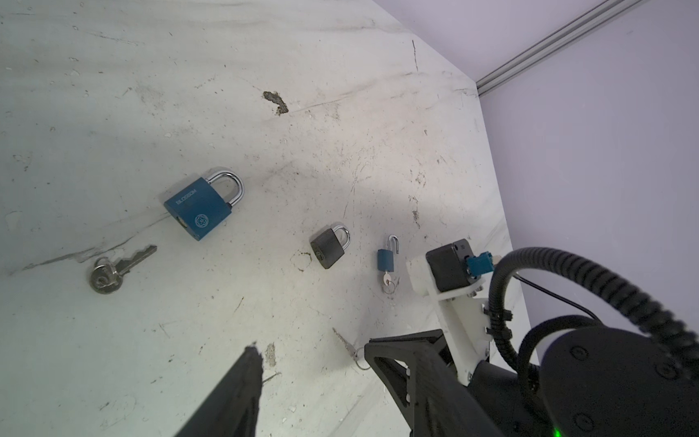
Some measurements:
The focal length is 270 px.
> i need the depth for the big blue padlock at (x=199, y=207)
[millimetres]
Approximately 221 millimetres.
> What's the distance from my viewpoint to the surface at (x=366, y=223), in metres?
Approximately 0.360 metres.
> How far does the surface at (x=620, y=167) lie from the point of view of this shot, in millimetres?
Approximately 567 millimetres.
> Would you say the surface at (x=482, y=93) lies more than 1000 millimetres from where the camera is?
No.
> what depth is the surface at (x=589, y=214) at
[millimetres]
Approximately 603 millimetres.
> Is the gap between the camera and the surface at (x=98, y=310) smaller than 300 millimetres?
Yes.
